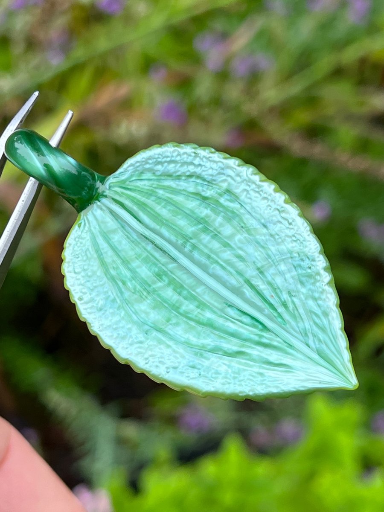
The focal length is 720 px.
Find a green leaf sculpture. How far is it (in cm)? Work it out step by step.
Location: (198, 270)
Opposite edges: (8, 140), (356, 383)
Size in pixels = √((356 − 8)² + (383 − 140)²) = 424 px
Physical size ≈ 5.2 cm
Distance = focal length × physical size ÷ size in pixels = 720 × 5.2 ÷ 424 = 8.8 cm
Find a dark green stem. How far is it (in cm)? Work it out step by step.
Location: (53, 168)
Opposite edges: (9, 138), (96, 197)
Size in pixels = √((96 − 9)² + (197 − 138)²) = 105 px
Physical size ≈ 1.3 cm
Distance = focal length × physical size ÷ size in pixels = 720 × 1.3 ÷ 105 = 8.9 cm
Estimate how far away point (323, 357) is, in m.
0.083
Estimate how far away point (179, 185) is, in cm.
9.4
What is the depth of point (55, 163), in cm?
9.1
